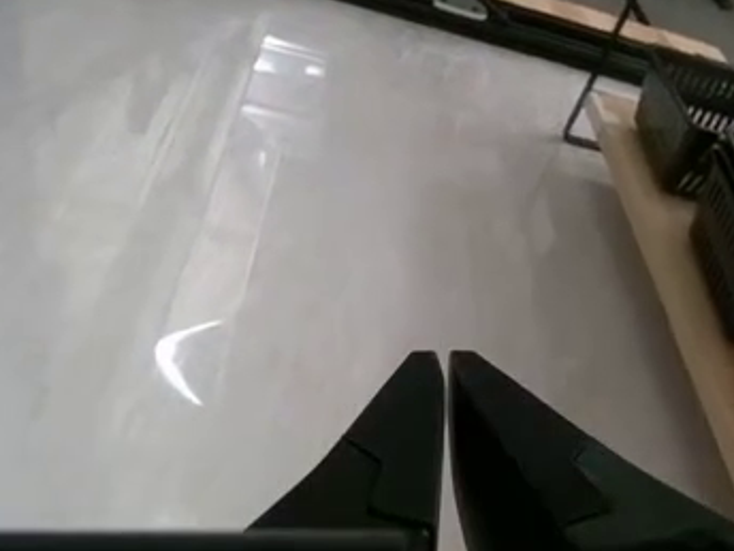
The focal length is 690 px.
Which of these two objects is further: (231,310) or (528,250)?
(528,250)

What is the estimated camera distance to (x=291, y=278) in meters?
0.36

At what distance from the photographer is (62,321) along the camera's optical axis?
12.07 inches

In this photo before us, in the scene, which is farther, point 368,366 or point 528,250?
point 528,250

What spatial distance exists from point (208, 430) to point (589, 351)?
20.6 centimetres

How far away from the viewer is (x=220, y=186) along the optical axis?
0.40m

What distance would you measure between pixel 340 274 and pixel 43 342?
0.14m

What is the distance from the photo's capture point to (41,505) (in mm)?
249

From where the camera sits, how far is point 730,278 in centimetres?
33.7

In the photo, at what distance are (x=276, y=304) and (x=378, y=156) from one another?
15.6 centimetres

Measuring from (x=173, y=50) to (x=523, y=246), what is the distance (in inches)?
11.06

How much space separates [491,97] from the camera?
56.0 cm

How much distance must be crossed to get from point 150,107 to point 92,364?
0.660ft

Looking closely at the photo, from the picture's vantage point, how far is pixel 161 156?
15.92 inches

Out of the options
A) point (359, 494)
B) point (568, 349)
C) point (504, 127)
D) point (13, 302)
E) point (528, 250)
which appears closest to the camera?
point (359, 494)

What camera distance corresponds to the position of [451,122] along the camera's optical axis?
20.31 inches

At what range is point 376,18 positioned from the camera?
2.025 feet

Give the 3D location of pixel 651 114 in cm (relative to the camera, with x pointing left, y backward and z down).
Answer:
(-18.6, -44.5, -10.5)

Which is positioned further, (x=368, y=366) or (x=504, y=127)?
(x=504, y=127)

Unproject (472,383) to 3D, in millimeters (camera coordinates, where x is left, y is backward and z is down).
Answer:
(-14, -91, 14)

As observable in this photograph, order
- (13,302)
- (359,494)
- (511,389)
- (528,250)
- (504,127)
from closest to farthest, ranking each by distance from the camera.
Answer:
(359,494), (511,389), (13,302), (528,250), (504,127)

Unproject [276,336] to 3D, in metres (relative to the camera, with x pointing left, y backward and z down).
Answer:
(0.042, -0.329, 0.028)

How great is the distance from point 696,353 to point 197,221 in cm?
26.3
